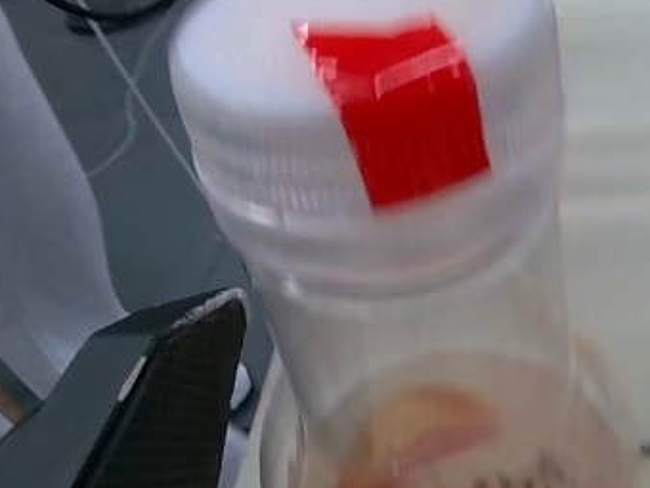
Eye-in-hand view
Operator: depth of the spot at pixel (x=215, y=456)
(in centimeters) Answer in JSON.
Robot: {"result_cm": 9.2}
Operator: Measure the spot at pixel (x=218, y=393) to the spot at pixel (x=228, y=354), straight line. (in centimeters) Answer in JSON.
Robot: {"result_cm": 0.6}
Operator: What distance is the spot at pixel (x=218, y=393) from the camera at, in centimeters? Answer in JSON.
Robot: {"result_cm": 9.3}
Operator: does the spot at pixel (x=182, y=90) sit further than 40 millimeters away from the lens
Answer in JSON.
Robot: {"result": true}
